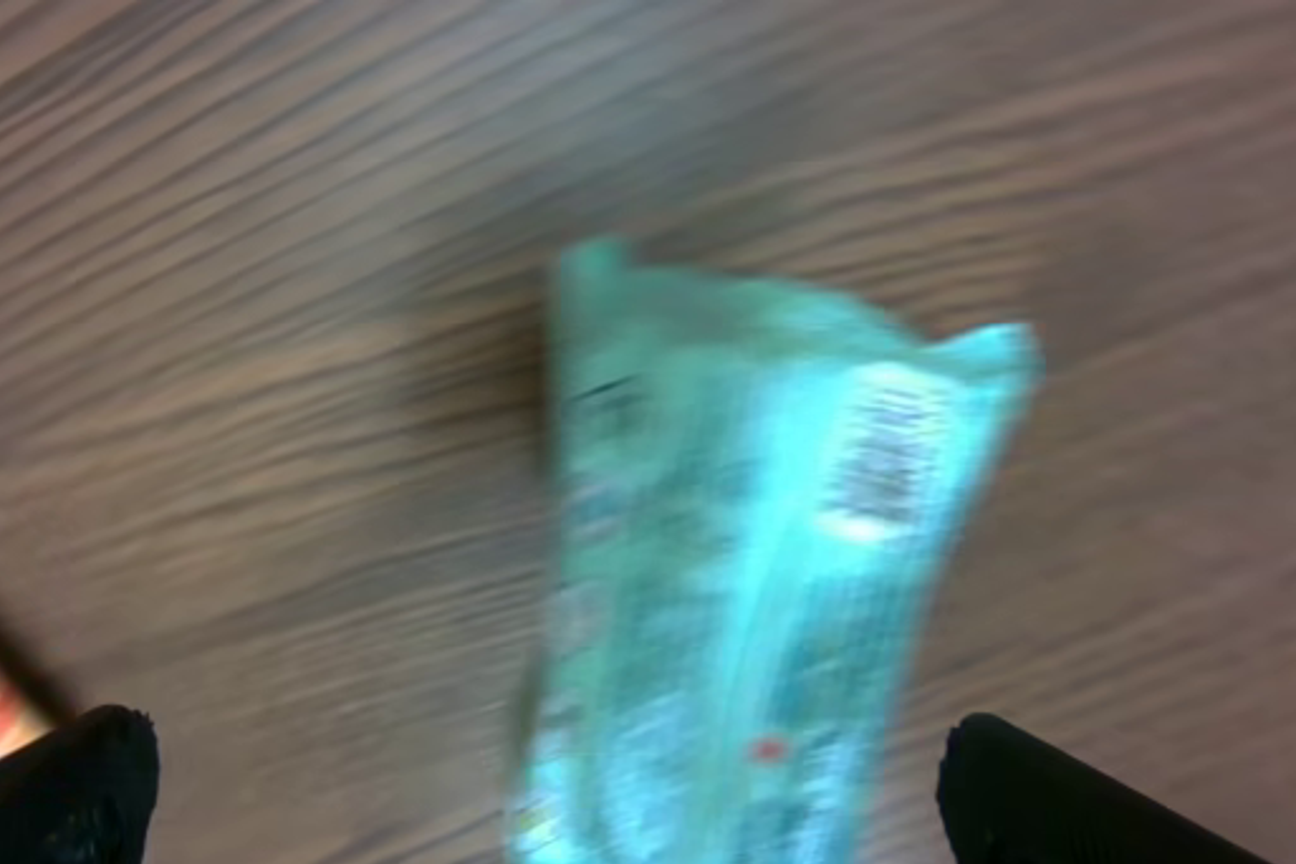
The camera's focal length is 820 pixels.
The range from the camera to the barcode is 5.4 in.
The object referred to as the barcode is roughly 1.2 in long.
